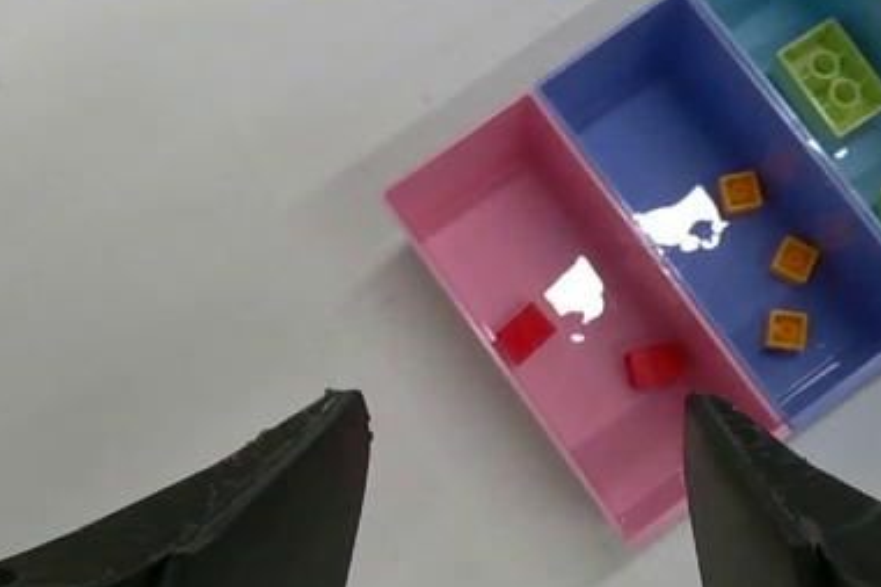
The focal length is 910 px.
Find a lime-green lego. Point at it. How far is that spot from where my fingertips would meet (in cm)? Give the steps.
Where the fingertips would meet: at (518, 414), depth ≈ 14.9 cm
Lime-green lego: at (828, 80), depth ≈ 40.9 cm
Forward = object depth - fingertip depth = 40.9 - 14.9 = 26.0 cm
Right of the fingertips ≈ 13.0 cm
Down from the fingertips ≈ -12.2 cm
Distance = sqrt(forward^2 + right^2 + down^2) = sqrt(26.0^2 + 13.0^2 + (-12.2)^2) = 31.5 cm
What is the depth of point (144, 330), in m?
0.421
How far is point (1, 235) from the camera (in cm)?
42.9
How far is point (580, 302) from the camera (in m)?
0.417
